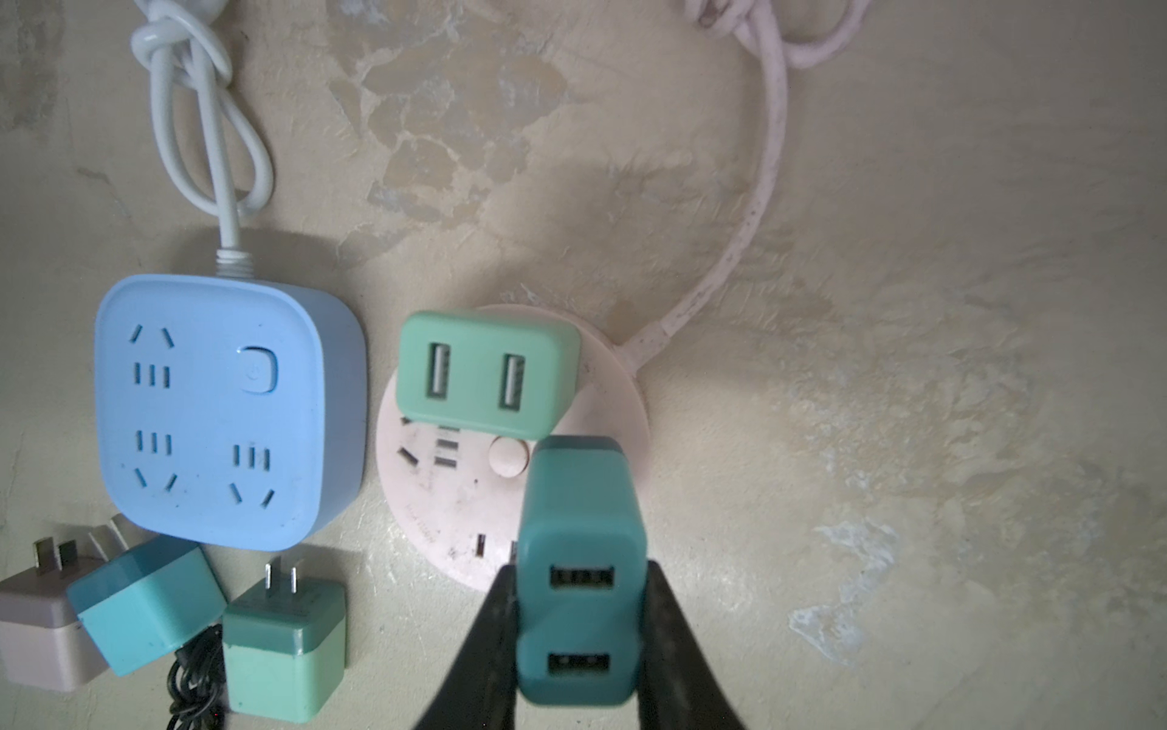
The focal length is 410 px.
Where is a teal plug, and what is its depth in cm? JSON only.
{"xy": [484, 368], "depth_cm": 9.6}
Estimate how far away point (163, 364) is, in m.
0.155
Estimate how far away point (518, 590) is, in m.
0.079
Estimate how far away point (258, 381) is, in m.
0.150
